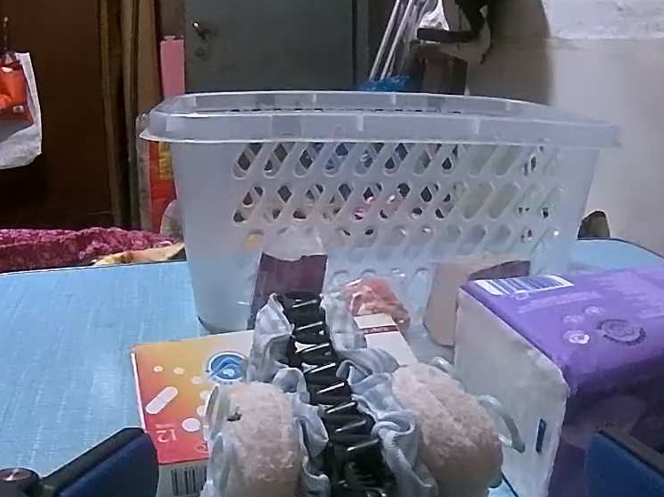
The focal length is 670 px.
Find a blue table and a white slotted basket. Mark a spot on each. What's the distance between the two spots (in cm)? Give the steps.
Blue table: at (17, 330), depth: about 37.1 cm
White slotted basket: at (380, 179), depth: about 35.9 cm
Gap in the image plane: about 24.1 cm
Depth gap = 37.1 - 35.9 = 1.2 cm
Straight-line distance = sqrt(gap in the image plane^2 + depth gap^2) = sqrt(24.1^2 + 1.2^2) = 24.1 cm
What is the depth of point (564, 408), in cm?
21.6
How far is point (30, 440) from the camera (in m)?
0.262
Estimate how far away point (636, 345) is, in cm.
22.6
